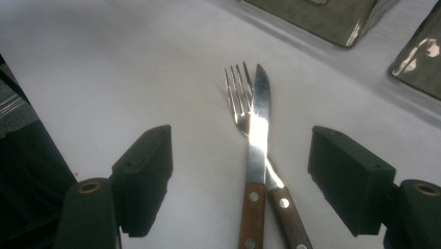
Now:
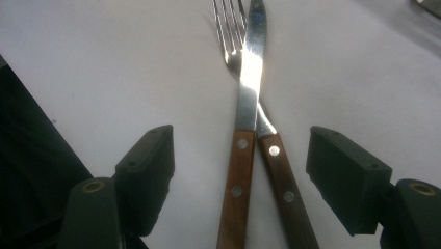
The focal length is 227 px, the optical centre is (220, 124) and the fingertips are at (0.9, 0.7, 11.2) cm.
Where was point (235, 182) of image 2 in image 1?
[248, 234]
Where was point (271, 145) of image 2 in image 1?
[281, 198]
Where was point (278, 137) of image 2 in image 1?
[286, 190]
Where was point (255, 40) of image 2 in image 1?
[261, 105]
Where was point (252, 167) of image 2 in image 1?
[263, 219]
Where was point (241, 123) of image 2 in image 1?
[252, 177]
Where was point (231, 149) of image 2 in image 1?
[243, 202]
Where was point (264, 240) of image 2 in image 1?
out of view
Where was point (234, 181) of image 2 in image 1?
[246, 234]
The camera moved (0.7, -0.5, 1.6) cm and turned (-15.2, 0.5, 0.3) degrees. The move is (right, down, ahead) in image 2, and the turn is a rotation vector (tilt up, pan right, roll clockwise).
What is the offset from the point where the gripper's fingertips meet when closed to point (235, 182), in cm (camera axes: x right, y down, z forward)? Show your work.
Same point in image 1: (248, 234)
Lens distortion: small
Corrected for the turn = (248, 234) rotated by (15.2, -0.5, -0.3) degrees = (244, 167)
Shift in y = 167 - 182 = -15 px
Pixels from centre = 167 - 124 = 43 px
Depth = (focal length · move down - pixels from centre · move ahead) / shift = (227 · (-0.5) - 43 · 1.6) / (-15) = (-113.5 - 68.8) / (-15) = -182.3 / (-15) = 12.2 cm
Right of the camera = (x - centre x) · depth / focal length = (235 - 220) · 12.2 / 227 = 0.8 cm
Down from the camera = (y - centre y) · depth / focal length = (182 - 124) · 12.2 / 227 = 3.1 cm
From the fingertips = (right, down, depth) - fingertips = (0.8, 3.1, 12.2) - (0.9, 0.7, 11.2) = (-0.1, 2.4, 1.0) cm
Would closing now pinch that exact spot? no
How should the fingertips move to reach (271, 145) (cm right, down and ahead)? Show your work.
Same point in image 1: (281, 198)
Lens distortion: small
Corrected for the turn = (281, 198) rotated by (15.2, -0.5, -0.3) degrees = (276, 135)
Shift in y = 135 - 145 = -10 px
Pixels from centre = 135 - 124 = 11 px
Depth = (focal length · move down - pixels from centre · move ahead) / shift = (227 · (-0.5) - 11 · 1.6) / (-10) = (-113.5 - 17.6) / (-10) = -131.1 / (-10) = 13.1 cm
Right of the camera = (x - centre x) · depth / focal length = (271 - 220) · 13.1 / 227 = 2.9 cm
Down from the camera = (y - centre y) · depth / focal length = (145 - 124) · 13.1 / 227 = 1.2 cm
From the fingertips = (right, down, depth) - fingertips = (2.9, 1.2, 13.1) - (0.9, 0.7, 11.2) = (2.0, 0.5, 1.9) cm
Would closing now pinch that exact spot? no
